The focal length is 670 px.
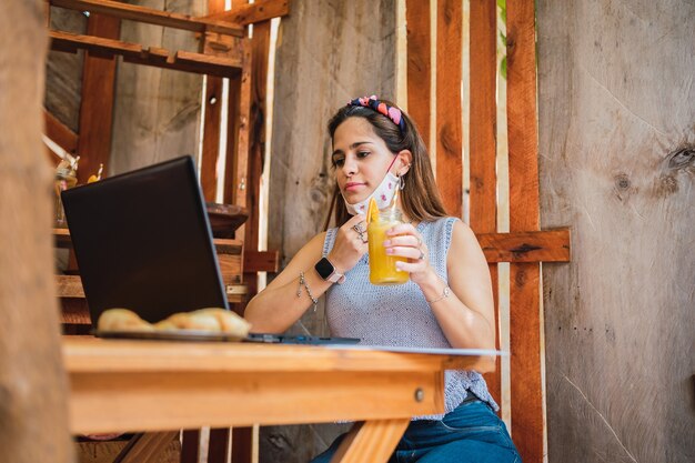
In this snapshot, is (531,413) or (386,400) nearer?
(386,400)

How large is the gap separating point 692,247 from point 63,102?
3050mm

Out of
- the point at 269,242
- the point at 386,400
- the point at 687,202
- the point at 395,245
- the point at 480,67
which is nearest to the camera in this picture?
the point at 386,400

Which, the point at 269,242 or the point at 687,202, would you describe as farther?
the point at 269,242

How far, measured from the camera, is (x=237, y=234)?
2799 millimetres

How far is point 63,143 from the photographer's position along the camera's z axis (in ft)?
11.2

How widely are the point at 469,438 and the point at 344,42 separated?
1882 millimetres

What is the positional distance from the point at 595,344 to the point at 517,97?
2.97ft

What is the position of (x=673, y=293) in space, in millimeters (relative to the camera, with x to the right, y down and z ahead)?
(985, 188, 2016)

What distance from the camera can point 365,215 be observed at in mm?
1837

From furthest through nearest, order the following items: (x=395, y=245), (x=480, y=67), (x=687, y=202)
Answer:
(x=480, y=67) → (x=687, y=202) → (x=395, y=245)

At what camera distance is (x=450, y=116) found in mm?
2553

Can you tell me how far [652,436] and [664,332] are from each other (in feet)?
1.04

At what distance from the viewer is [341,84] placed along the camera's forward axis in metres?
2.89

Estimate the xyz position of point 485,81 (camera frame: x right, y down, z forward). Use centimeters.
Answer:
(52, -56, 249)

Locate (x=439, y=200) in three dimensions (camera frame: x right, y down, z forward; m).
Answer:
(0.30, -0.10, 2.18)

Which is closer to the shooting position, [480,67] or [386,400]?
[386,400]

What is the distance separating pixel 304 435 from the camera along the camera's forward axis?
9.01 feet

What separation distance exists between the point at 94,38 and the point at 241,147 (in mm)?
761

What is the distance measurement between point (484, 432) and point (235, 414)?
0.94 meters

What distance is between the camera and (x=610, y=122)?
2.21m

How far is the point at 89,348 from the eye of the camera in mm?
754

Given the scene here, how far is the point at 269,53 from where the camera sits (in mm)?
3129
